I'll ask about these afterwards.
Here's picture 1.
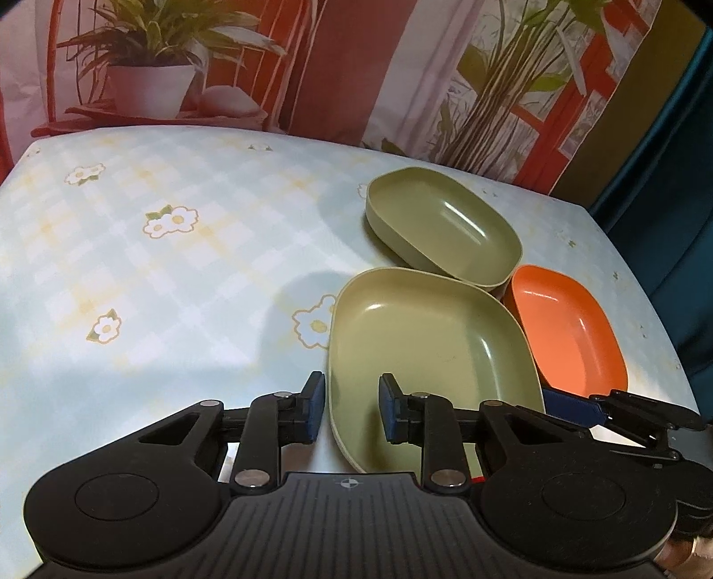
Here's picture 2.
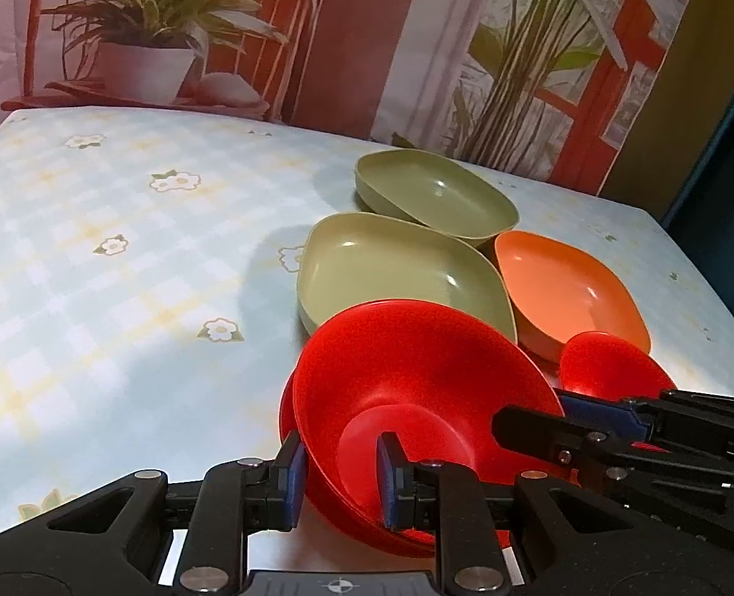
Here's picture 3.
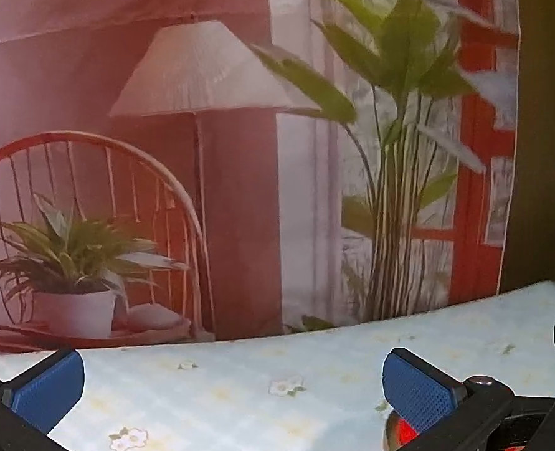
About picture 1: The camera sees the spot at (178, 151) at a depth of 29 cm.
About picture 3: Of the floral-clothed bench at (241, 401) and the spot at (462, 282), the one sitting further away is the spot at (462, 282).
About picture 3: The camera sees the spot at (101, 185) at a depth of 60 cm.
